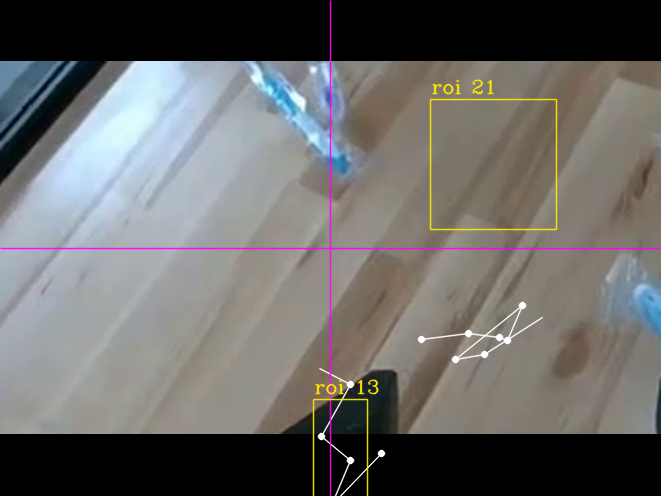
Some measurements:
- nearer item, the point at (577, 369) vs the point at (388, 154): point at (577, 369)
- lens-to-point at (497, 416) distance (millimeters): 380
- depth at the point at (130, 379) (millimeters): 478
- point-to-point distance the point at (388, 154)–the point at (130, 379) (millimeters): 235
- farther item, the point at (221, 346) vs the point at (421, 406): point at (221, 346)
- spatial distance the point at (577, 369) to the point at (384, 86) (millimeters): 264
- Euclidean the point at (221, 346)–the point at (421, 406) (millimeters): 145
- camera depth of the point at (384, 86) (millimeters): 521
